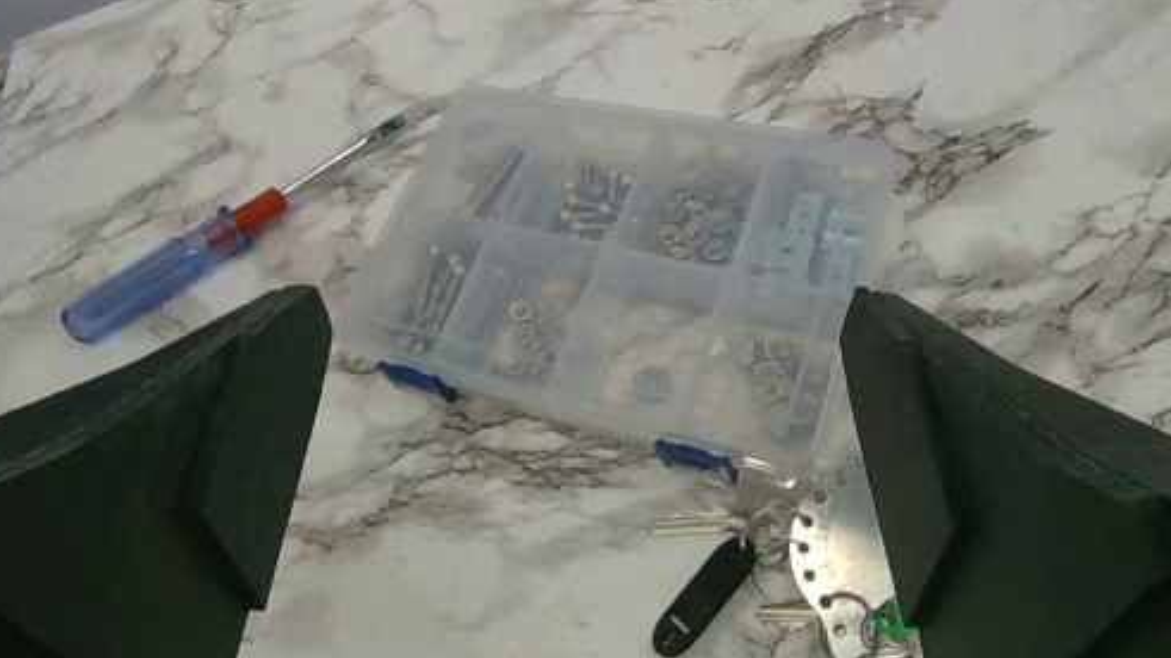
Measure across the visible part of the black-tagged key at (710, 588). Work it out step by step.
Real span ≈ 4.9 cm
Edges: (657, 652), (750, 541)
Span in the image = √((750 − 657)² + (652 − 541)²) = 145 px
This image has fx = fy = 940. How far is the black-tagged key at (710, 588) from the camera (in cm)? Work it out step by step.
Distance from the camera = focal length × real span ÷ span in the image = 940 × 4.9 ÷ 145 = 31.8 cm
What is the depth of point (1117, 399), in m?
0.33
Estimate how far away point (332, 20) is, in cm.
55.3
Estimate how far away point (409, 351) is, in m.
0.36
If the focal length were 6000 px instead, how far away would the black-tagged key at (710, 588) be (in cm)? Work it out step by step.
Distance from the camera = focal length × real span ÷ span in the image = 6000 × 4.9 ÷ 145 = 202.8 cm
